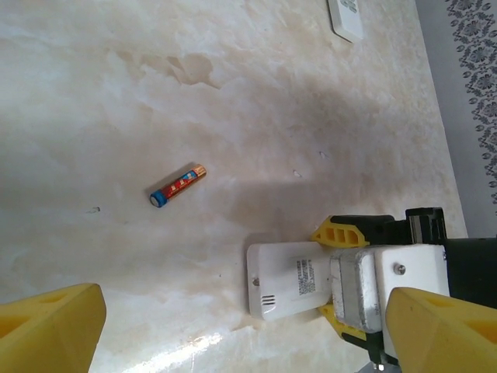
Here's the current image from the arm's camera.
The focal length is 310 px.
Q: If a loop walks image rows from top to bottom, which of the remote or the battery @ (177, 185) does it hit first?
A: The battery
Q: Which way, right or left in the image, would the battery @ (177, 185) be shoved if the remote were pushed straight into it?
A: Left
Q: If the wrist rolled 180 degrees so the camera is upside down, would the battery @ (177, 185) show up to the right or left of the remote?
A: Right
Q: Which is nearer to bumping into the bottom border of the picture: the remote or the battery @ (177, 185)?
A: The remote
